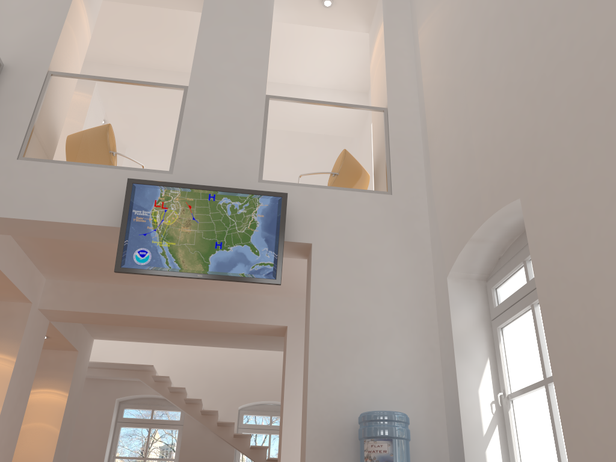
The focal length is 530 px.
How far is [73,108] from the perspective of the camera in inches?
206

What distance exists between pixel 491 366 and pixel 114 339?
23.0ft

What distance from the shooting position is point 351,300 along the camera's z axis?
463 centimetres

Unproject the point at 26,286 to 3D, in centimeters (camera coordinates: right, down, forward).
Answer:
(-333, 65, 629)

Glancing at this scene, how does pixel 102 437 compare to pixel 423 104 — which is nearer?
pixel 423 104

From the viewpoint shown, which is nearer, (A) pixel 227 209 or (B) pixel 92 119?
(A) pixel 227 209

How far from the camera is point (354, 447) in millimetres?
4076

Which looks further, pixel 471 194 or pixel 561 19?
pixel 471 194

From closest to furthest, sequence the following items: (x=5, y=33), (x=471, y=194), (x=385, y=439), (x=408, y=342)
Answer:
(x=385, y=439), (x=471, y=194), (x=408, y=342), (x=5, y=33)

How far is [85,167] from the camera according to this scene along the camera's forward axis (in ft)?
16.1

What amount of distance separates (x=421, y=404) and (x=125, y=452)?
9.33 metres

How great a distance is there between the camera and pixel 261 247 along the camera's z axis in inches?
181

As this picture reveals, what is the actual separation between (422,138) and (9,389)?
539 centimetres

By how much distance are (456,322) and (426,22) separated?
10.9ft

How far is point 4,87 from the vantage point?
205 inches

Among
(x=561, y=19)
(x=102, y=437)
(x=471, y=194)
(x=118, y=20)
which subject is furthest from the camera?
(x=102, y=437)

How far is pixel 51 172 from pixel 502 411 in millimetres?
4325

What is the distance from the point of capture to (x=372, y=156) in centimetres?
541

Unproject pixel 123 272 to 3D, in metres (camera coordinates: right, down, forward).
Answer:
(-1.53, 0.34, 4.42)

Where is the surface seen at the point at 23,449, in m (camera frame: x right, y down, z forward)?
(-4.12, 3.17, 7.74)

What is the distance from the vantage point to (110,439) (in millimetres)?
9837

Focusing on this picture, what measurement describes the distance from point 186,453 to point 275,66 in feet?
23.0

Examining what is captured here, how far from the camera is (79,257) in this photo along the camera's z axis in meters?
6.25
